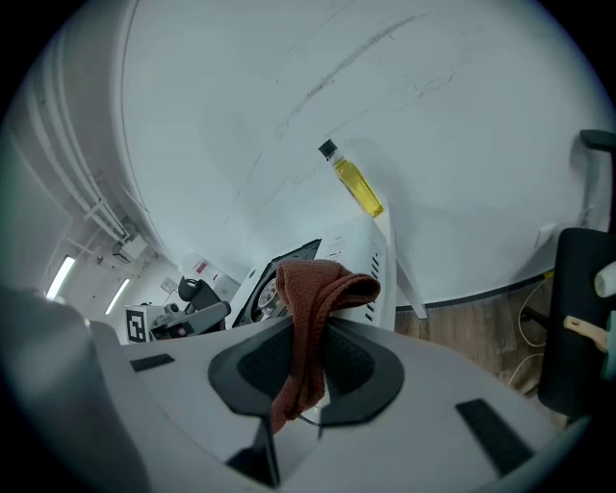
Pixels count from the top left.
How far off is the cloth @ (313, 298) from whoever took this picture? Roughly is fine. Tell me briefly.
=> The cloth @ (313, 298) sits 10 centimeters from the camera.
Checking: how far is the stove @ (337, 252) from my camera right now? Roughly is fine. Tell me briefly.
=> The range from the camera to the stove @ (337, 252) is 20 centimeters.
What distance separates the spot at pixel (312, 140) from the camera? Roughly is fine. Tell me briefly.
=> The distance from the camera to the spot at pixel (312, 140) is 31 centimeters.
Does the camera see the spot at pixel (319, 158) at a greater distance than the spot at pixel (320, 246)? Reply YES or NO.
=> YES
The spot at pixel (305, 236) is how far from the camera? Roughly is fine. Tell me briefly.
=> The distance between the lens and the spot at pixel (305, 236) is 58 centimeters.
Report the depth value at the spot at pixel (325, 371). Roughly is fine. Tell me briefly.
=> Measured from the camera, the spot at pixel (325, 371) is 9 centimeters away.
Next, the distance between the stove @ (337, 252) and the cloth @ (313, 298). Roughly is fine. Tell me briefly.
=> The stove @ (337, 252) and the cloth @ (313, 298) sit about 11 centimeters from each other.
